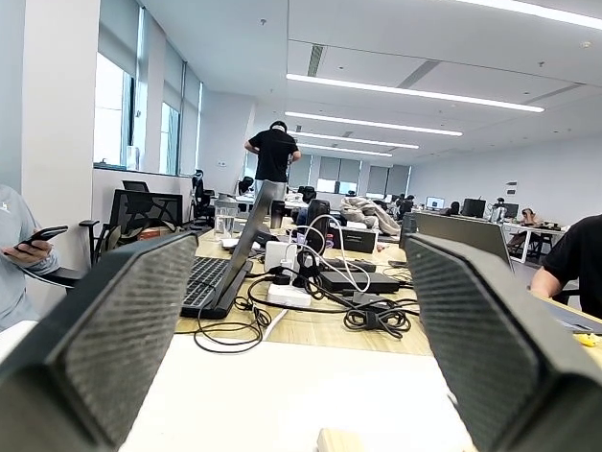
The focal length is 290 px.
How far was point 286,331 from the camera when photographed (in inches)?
19.65

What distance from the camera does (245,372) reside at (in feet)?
1.188

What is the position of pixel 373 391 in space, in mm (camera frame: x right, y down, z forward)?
(89, 203, 352)

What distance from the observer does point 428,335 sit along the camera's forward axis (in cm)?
8.2

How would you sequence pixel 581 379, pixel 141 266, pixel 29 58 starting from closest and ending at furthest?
pixel 581 379, pixel 141 266, pixel 29 58

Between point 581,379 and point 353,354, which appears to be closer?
point 581,379

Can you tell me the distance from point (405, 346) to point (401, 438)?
0.725 feet

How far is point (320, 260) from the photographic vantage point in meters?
0.659

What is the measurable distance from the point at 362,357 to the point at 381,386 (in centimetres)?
6.2

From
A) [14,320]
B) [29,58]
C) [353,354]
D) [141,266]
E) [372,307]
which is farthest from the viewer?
[29,58]

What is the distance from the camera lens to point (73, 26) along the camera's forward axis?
132.6 cm

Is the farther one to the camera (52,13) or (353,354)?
(52,13)

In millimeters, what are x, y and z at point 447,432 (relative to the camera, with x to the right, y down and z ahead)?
(154, 217, 300)

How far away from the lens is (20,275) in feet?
2.566

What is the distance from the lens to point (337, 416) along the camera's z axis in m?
0.306

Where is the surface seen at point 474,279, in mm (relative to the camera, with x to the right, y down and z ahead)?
(37, 11, 61)

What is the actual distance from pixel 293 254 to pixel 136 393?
61.3cm

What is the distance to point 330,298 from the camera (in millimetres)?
621

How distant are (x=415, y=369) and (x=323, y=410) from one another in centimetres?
16.9

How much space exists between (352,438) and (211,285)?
1.452 feet

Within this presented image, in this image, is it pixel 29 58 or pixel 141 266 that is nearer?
pixel 141 266

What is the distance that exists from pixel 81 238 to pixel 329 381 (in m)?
1.736

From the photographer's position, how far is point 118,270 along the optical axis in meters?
0.062
